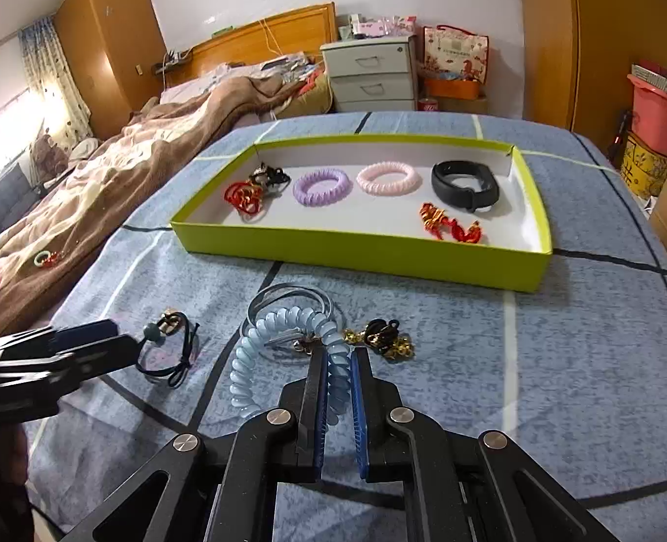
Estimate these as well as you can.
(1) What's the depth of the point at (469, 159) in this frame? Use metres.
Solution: 0.247 metres
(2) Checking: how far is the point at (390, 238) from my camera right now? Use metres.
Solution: 0.161 metres
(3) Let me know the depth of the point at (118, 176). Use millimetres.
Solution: 642 millimetres
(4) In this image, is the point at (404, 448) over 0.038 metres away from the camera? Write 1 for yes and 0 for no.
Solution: 1
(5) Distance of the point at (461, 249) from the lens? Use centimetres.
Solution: 15.1 centimetres
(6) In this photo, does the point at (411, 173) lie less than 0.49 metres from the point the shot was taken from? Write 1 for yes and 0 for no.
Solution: 1
